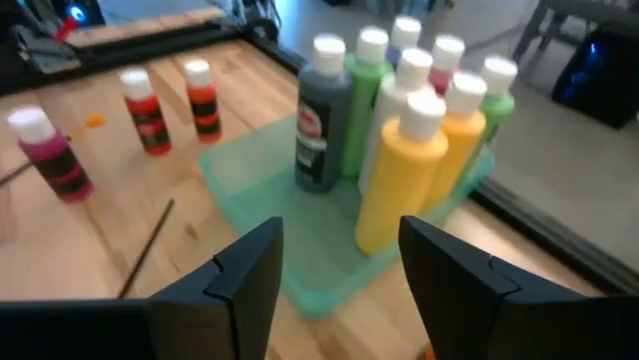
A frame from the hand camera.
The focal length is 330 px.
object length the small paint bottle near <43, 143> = 103 mm.
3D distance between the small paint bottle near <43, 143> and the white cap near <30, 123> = 20 mm.
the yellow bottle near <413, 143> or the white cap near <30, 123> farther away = The white cap.
